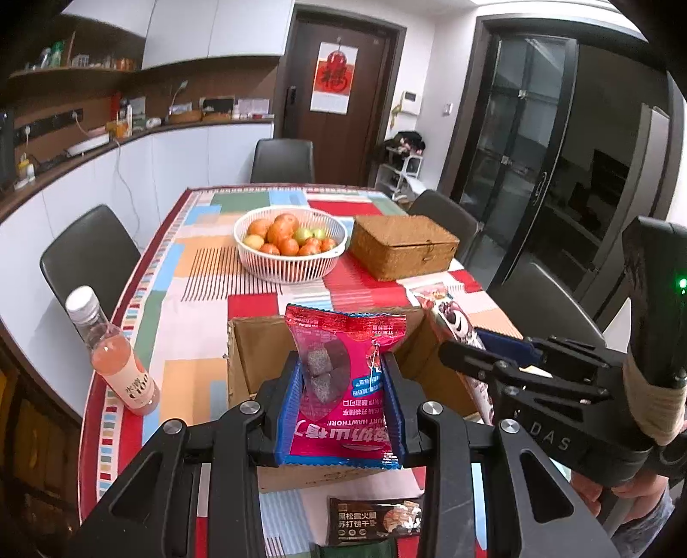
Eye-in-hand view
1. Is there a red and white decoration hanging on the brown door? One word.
Yes
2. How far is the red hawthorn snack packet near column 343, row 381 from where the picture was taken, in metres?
roughly 0.100 m
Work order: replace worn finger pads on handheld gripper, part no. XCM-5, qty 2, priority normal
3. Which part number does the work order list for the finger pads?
The work order lists part number XCM-5.
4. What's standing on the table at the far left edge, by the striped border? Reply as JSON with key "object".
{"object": "bottle of pink drink"}
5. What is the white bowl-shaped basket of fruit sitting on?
The white basket of fruit is sitting on the table.
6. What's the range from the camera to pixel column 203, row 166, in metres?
roughly 1.521 m
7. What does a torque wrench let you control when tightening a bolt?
The applied torque
